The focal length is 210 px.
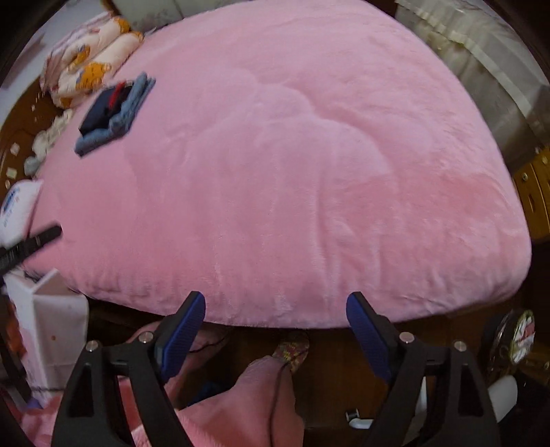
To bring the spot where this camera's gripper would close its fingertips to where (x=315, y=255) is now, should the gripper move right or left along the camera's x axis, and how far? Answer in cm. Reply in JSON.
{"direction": "right", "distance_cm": 4.7}

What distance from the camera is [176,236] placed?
0.961 feet

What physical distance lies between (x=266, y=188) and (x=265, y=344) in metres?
0.65

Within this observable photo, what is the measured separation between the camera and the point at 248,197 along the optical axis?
0.943 ft

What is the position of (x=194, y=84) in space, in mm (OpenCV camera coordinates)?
(-204, -379, 399)

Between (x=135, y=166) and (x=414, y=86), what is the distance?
2.047 ft

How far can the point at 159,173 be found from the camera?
333 millimetres

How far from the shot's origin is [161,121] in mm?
377

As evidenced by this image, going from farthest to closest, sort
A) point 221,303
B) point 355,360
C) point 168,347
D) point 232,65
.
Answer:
point 355,360
point 232,65
point 221,303
point 168,347

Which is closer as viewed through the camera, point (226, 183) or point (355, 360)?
point (226, 183)

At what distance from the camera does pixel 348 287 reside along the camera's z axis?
0.25 meters

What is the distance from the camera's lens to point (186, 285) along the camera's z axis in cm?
28.2

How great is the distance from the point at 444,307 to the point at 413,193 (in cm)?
17.4

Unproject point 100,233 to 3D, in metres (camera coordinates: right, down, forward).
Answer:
(-0.369, -0.004, 0.329)

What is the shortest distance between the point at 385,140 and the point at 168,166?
0.37 m

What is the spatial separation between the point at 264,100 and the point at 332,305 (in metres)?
0.36

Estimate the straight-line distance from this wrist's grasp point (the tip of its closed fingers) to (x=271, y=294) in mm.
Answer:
140

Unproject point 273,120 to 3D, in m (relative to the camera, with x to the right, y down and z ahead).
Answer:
(-0.004, -0.196, 0.319)

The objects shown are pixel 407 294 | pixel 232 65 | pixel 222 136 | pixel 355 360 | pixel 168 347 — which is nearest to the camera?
pixel 168 347

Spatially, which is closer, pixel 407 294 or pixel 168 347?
pixel 168 347

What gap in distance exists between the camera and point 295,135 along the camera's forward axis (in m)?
0.30

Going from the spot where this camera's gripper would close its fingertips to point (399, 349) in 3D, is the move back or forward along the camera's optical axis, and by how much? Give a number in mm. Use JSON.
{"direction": "back", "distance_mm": 67}

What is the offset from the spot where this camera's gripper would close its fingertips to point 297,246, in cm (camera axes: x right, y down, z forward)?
(2.6, -2.3, 13.3)

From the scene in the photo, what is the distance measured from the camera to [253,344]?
0.73 m

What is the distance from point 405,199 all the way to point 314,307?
0.19 m

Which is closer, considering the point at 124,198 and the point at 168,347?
the point at 168,347

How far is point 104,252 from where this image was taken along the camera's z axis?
31.7 centimetres
